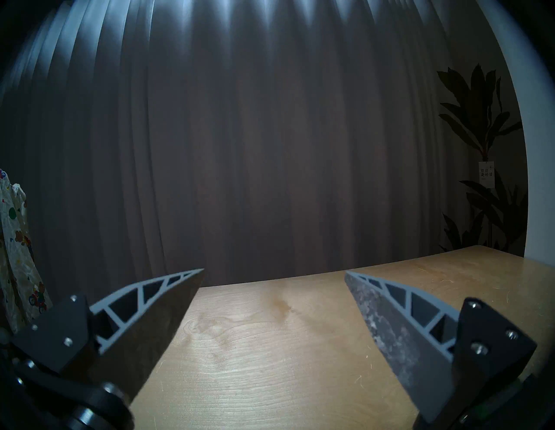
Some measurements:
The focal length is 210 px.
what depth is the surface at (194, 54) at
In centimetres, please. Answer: It's 99.2 centimetres away.
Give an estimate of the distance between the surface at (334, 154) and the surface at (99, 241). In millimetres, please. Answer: roughly 1347 millimetres
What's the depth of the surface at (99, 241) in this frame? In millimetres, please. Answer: It's roughly 1047 millimetres from the lens.
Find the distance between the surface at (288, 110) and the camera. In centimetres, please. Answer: Estimated at 104.0 centimetres.
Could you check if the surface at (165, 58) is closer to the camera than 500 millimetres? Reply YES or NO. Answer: NO
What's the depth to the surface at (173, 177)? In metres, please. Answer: Roughly 1.041 metres from the viewpoint.
